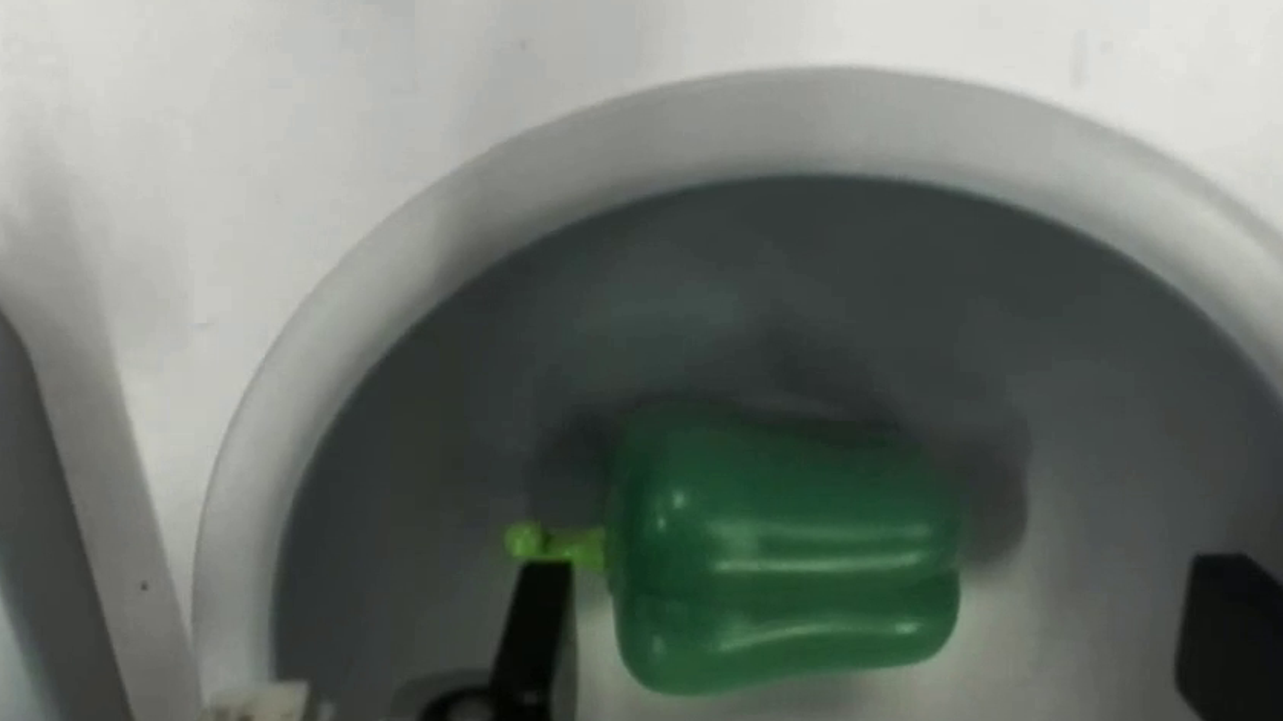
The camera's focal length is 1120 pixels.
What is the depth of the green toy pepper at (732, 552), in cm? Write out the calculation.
Actual size: about 5.9 cm
Endpoints: (509, 552), (956, 552)
Size in pixels = 956 - 509 = 447 px
Distance from the camera = focal length * actual size / size in pixels = 1120 * 5.9 / 447 = 14.8 cm
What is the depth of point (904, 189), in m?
0.130
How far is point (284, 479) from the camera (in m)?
0.140
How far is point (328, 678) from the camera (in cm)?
15.4
